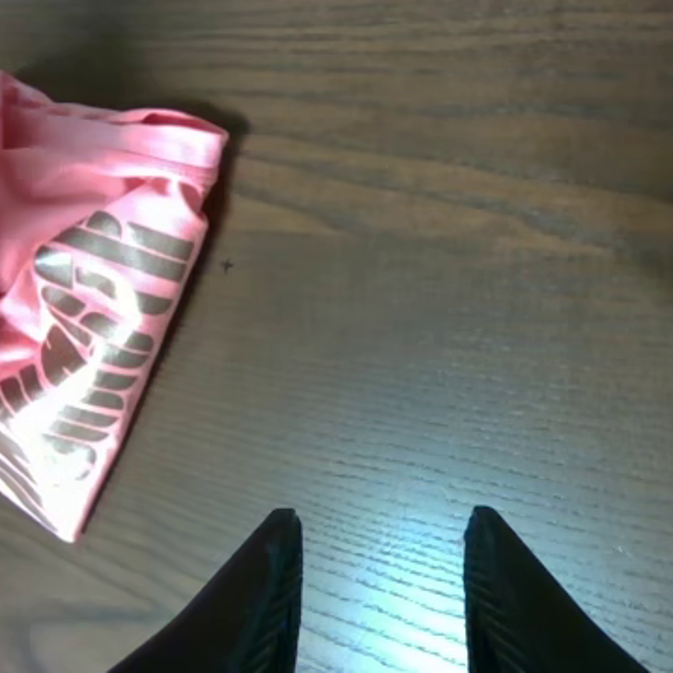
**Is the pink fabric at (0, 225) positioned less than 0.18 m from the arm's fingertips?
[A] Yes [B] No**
[B]

